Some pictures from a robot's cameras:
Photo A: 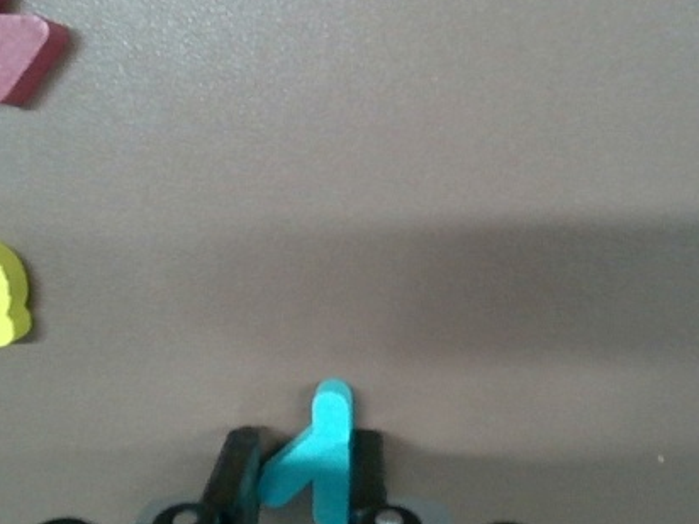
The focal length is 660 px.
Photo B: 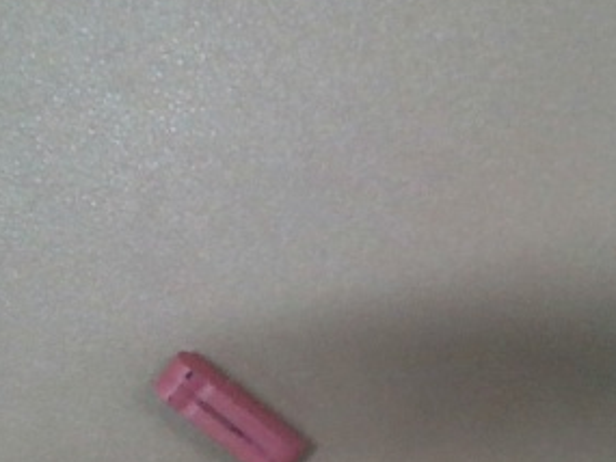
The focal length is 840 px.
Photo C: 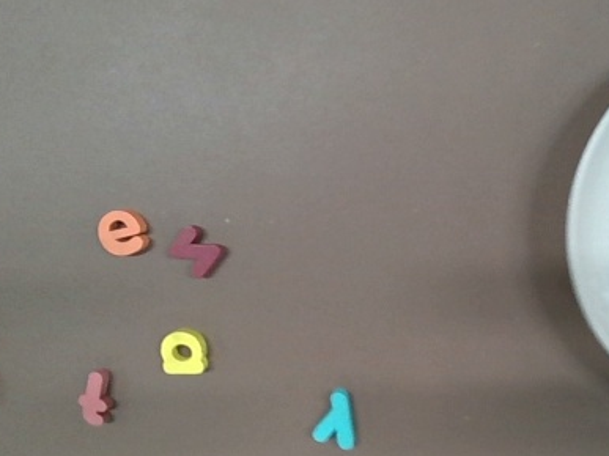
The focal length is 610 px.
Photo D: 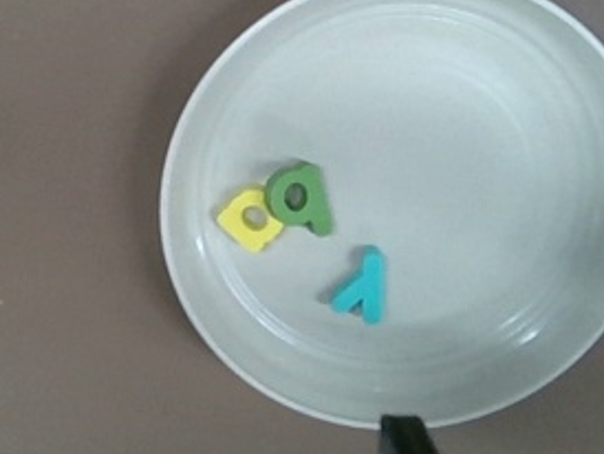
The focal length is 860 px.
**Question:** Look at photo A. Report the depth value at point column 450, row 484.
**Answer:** around 6.2 in

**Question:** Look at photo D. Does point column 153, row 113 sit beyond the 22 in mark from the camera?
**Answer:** no

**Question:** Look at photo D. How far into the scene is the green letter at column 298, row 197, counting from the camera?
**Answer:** around 14.3 in

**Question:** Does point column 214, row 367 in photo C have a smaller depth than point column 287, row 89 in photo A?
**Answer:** no

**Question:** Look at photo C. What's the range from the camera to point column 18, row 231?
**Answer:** around 14.8 in

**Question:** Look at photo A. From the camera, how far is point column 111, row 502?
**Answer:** around 6.6 in

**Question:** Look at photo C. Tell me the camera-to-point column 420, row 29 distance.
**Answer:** around 12.5 in

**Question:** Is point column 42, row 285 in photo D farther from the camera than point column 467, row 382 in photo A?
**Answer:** yes

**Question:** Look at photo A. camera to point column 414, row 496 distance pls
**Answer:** around 6.3 in

